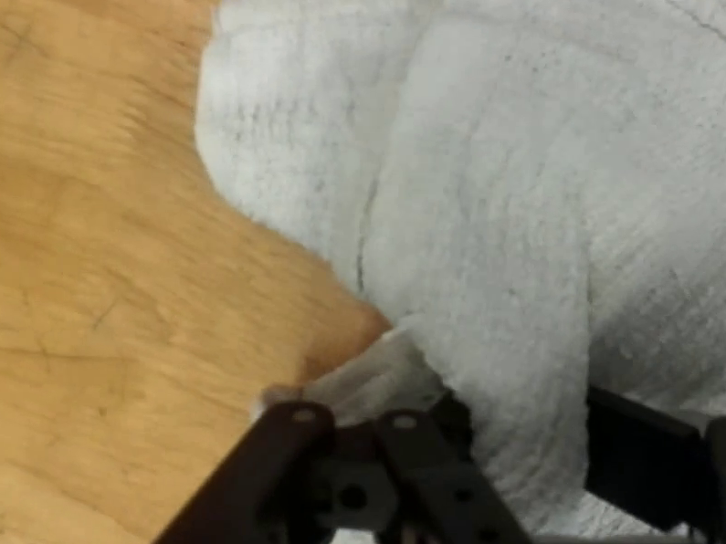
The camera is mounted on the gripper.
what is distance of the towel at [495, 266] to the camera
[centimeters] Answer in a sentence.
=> I'd estimate 15.0 cm.
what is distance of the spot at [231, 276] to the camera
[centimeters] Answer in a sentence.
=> I'd estimate 18.5 cm.
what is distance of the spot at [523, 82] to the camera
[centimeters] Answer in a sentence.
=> I'd estimate 15.1 cm.
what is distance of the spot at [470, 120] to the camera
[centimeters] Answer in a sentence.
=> I'd estimate 15.3 cm.
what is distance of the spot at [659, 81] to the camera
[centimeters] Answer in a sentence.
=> I'd estimate 15.1 cm.
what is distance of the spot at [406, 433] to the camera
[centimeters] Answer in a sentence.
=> I'd estimate 11.5 cm.
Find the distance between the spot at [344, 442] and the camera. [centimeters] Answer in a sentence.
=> That's 12.1 cm.
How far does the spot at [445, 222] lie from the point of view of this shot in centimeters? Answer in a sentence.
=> It's about 15.2 cm away.
